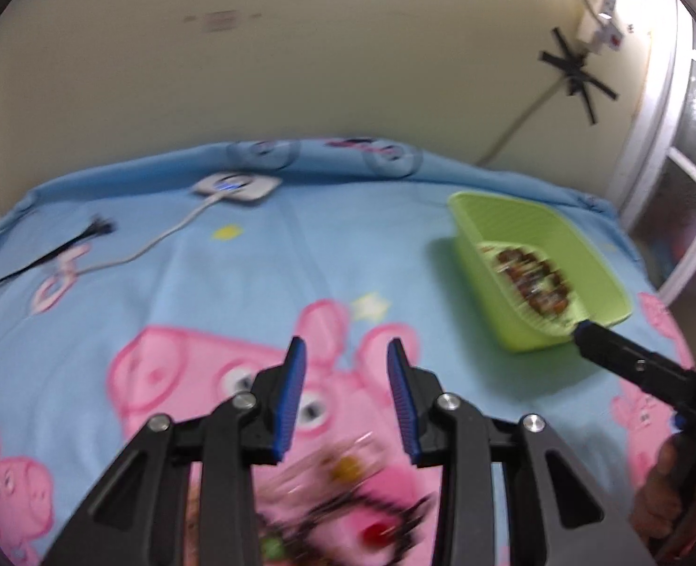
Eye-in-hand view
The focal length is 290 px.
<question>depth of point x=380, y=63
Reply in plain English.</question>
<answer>Approximately 26.5cm.</answer>
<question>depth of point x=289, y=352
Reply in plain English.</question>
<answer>Approximately 10.4cm.</answer>
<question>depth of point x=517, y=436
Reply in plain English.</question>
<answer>Approximately 6.3cm.</answer>
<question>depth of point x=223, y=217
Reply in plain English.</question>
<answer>Approximately 27.4cm.</answer>
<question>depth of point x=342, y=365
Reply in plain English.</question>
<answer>Approximately 18.1cm.</answer>
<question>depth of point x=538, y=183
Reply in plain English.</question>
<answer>Approximately 36.9cm.</answer>
